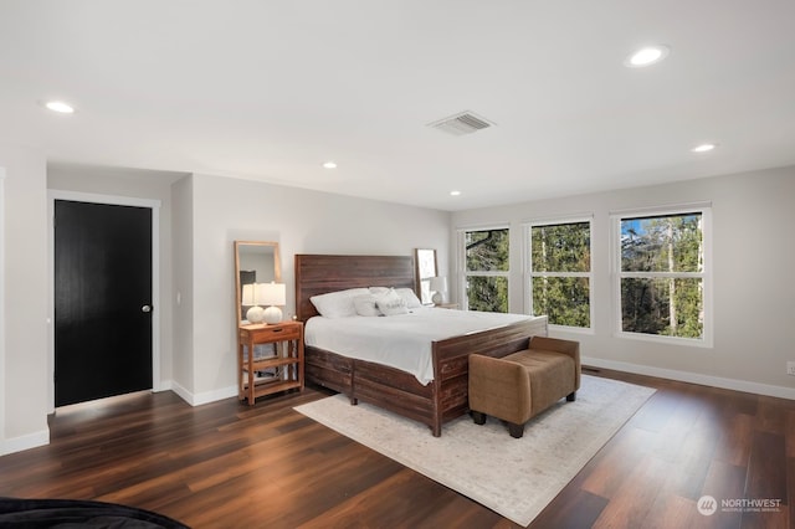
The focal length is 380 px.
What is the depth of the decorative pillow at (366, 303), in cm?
469.9
